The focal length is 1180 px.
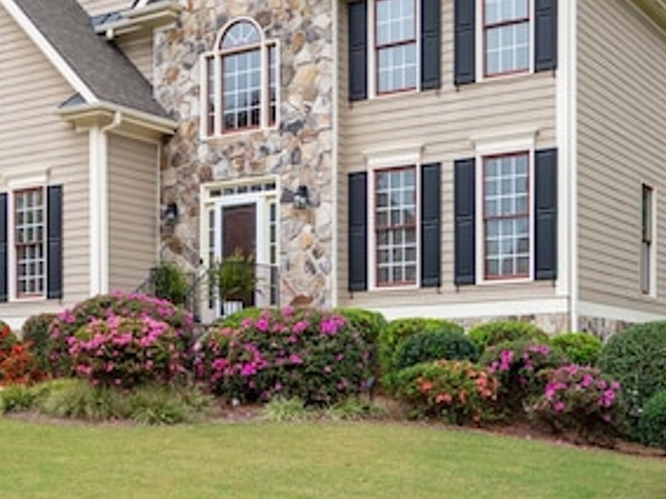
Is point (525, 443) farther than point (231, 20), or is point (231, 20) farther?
point (231, 20)

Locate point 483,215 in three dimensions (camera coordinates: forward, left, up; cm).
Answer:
(1693, -216, 49)

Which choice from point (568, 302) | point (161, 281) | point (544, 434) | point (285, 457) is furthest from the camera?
point (161, 281)

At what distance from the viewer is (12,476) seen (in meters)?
9.88

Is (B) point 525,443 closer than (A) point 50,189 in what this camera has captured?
Yes

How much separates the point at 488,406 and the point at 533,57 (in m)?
5.61

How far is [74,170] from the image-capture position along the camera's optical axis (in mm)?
19401

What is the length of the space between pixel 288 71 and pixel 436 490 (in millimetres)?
10244

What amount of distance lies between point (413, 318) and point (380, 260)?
2086 millimetres

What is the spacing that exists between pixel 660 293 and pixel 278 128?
22.3 ft

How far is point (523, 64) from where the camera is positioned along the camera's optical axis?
16.8 metres

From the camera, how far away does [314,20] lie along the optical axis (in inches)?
719

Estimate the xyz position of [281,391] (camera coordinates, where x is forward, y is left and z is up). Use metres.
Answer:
(13.85, 0.60, -1.66)

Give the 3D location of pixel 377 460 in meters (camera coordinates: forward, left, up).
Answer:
(10.77, -0.41, -1.90)

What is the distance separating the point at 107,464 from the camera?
10.4 meters

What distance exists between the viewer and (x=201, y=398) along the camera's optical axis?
1357 centimetres

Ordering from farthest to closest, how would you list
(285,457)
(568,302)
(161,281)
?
1. (161,281)
2. (568,302)
3. (285,457)

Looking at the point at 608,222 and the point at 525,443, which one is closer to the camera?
the point at 525,443

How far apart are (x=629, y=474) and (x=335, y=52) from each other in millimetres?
9229

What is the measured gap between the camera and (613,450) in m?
12.8

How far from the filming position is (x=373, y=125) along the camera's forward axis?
18.0m

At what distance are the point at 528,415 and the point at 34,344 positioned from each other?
784cm

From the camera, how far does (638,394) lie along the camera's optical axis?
13.5 m
